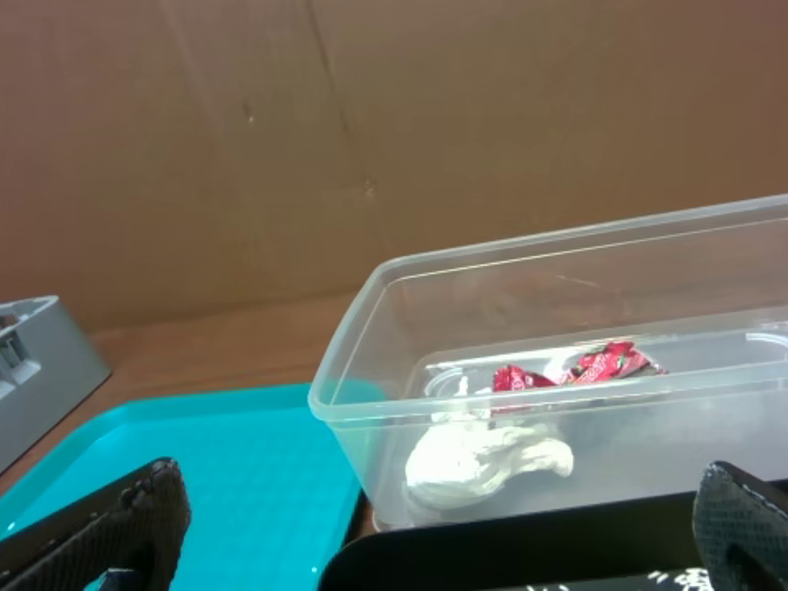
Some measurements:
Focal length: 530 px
Tell me which way, left or right, the TCP should go for the tray at (x=270, y=481).
Left

How far in front of the tool tip does the tray at (x=270, y=481) sit along the gripper's pointing direction, ignoring sideways offset?
217 mm

